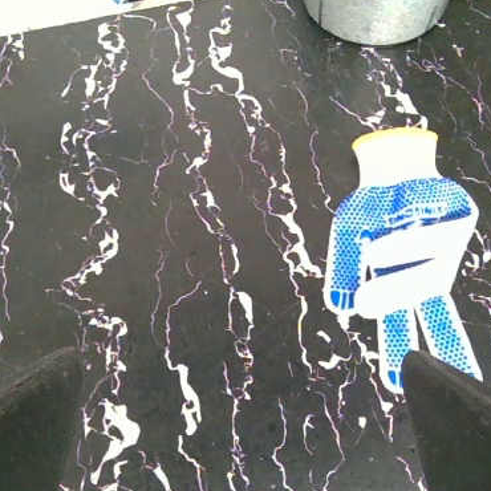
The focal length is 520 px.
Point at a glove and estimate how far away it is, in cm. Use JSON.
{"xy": [404, 228], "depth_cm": 40.9}
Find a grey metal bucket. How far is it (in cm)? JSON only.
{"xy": [377, 9], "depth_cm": 45.6}
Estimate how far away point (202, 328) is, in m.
0.400
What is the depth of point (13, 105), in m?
0.490
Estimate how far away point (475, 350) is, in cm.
38.4
